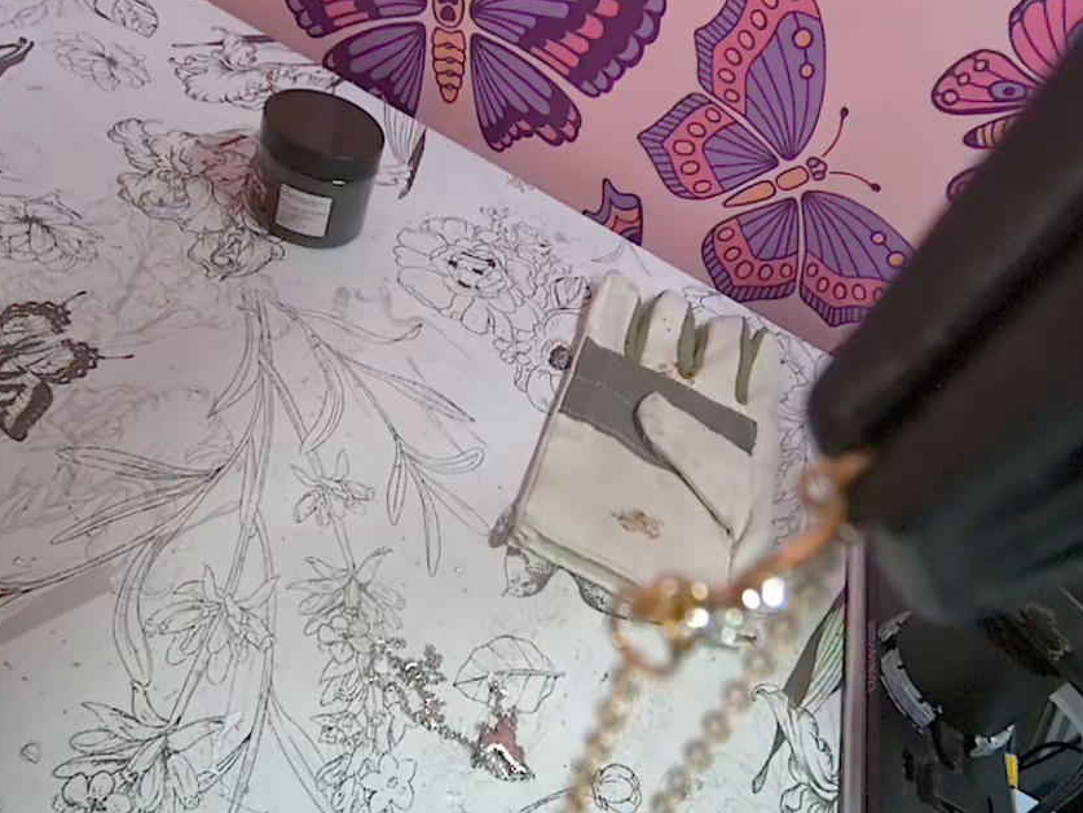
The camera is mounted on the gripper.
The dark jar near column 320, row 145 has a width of 2.5 in.
